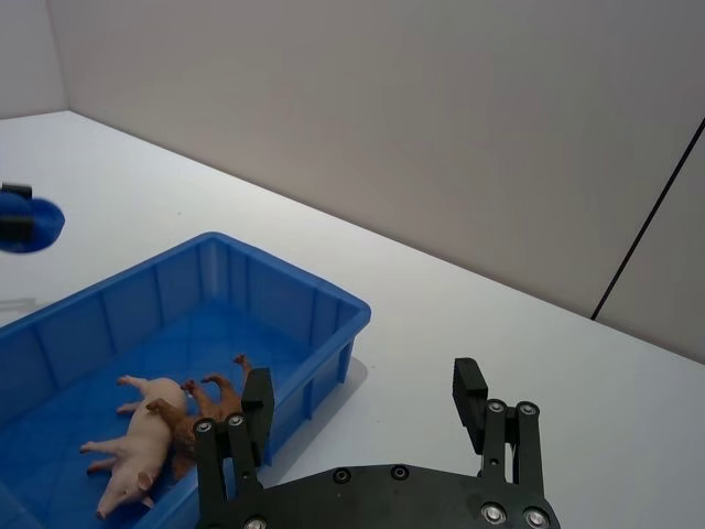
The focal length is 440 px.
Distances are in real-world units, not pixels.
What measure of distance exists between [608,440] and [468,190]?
291 millimetres

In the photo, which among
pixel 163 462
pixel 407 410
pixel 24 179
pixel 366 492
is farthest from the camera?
pixel 24 179

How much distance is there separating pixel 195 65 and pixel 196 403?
52.7 cm

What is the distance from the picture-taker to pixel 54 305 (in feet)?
0.969

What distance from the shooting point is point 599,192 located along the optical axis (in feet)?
1.453

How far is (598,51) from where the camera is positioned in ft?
1.294

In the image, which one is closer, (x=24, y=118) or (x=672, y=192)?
(x=672, y=192)

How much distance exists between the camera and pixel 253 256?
1.256ft

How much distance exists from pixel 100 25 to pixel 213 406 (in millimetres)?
703

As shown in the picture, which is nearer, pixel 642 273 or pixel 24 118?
pixel 642 273

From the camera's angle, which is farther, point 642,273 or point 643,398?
point 642,273

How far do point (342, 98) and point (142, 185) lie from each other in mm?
310

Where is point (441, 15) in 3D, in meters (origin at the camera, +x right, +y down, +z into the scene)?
(0.095, -0.260, 0.449)

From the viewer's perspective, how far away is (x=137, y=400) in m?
0.322

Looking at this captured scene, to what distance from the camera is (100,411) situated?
310 millimetres

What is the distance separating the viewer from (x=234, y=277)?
407 mm

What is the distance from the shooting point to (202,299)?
0.417 metres

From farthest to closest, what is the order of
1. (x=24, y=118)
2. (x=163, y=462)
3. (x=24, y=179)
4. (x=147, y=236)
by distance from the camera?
(x=24, y=118), (x=24, y=179), (x=147, y=236), (x=163, y=462)

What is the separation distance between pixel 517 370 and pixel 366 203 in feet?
0.963

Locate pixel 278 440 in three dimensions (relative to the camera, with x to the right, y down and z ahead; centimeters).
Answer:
(-5.0, 12.1, 29.9)

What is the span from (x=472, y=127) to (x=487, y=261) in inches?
6.47

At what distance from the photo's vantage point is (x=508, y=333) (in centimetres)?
45.5

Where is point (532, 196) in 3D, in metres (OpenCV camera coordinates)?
(0.202, -0.076, 0.479)
